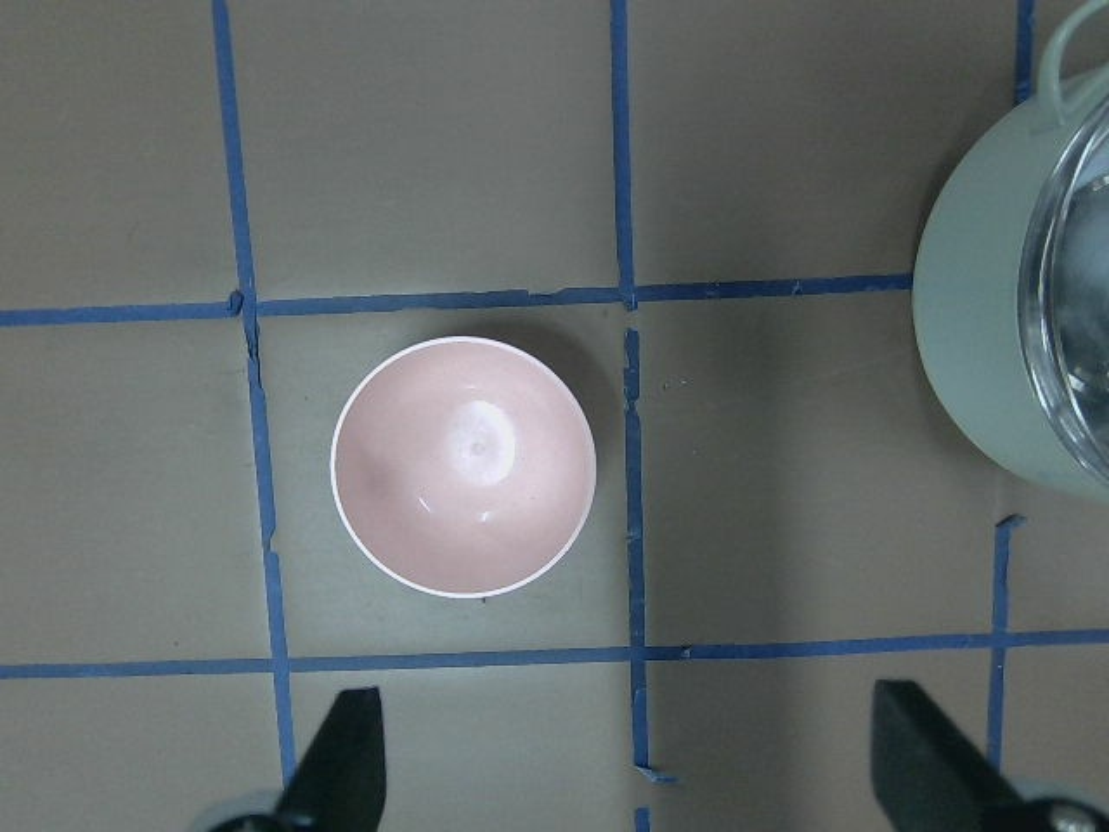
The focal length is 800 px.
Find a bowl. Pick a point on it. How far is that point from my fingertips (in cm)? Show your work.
Where the fingertips would meet: at (621, 707), depth: about 16.0 cm
Bowl: at (463, 458), depth: about 51.3 cm
Ahead = object depth - fingertip depth = 51.3 - 16.0 = 35.3 cm
Right of the fingertips: about -7.4 cm
Down from the fingertips: about -3.2 cm
Total distance = sqrt(ahead^2 + right^2 + down^2) = sqrt(35.3^2 + (-7.4)^2 + (-3.2)^2) = 36.2 cm
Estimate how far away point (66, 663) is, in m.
0.540
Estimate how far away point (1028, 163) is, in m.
0.386
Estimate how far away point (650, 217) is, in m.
0.497
